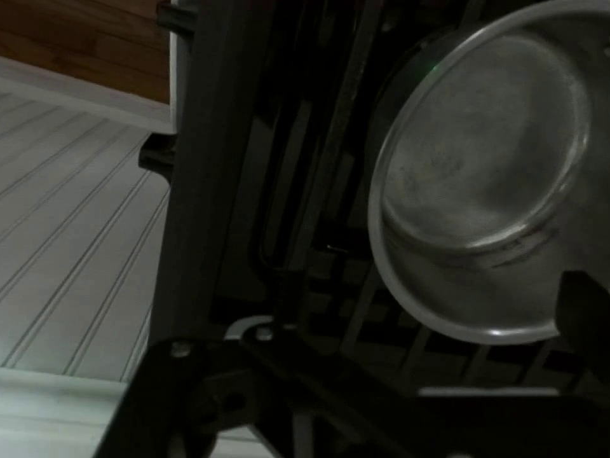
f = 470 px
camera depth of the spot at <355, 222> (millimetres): 310
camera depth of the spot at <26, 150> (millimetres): 766
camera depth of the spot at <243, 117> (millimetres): 246
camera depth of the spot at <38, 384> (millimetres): 390
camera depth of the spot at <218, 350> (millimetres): 118
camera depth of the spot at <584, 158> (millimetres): 256
